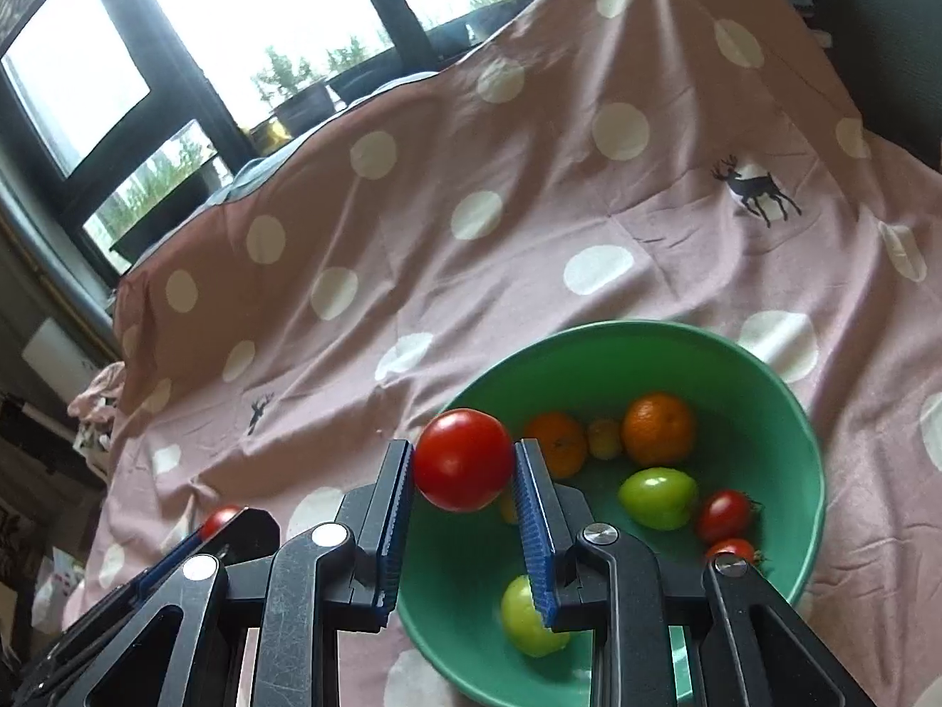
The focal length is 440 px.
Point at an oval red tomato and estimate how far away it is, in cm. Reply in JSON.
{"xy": [464, 453], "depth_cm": 10.8}
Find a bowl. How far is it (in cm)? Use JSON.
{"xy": [757, 446], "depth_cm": 19.1}
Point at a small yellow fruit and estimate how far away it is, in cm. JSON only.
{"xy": [603, 434], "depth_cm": 25.2}
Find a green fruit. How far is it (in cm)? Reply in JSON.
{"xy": [658, 498], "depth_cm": 20.2}
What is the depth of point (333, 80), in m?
1.10
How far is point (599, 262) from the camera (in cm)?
39.3
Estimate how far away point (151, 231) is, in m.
1.15
